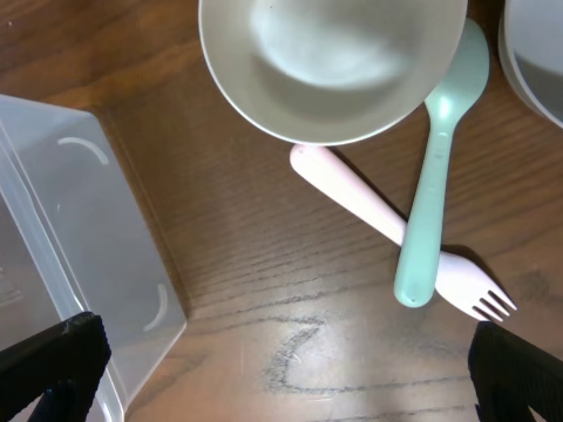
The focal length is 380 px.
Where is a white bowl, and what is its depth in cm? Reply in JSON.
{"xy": [326, 66], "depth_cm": 21.6}
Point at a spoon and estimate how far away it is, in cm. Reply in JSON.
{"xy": [456, 93], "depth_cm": 19.9}
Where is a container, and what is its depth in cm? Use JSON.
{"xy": [34, 252], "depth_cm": 15.0}
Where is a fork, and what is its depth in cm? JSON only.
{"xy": [467, 287], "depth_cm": 21.6}
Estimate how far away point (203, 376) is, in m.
0.267
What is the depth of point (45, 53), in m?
0.250
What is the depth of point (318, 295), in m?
0.240
